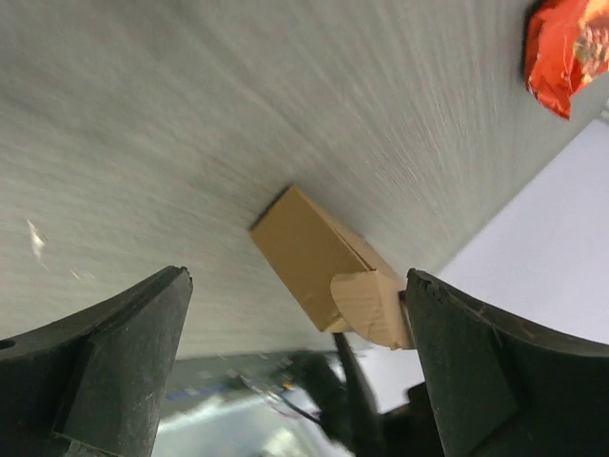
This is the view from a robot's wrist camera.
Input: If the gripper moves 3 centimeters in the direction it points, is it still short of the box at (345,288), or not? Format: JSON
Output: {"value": true}
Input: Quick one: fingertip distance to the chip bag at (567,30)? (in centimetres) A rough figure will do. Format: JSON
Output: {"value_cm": 39}
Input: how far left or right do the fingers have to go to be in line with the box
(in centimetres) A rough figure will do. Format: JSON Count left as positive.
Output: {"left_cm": -3}
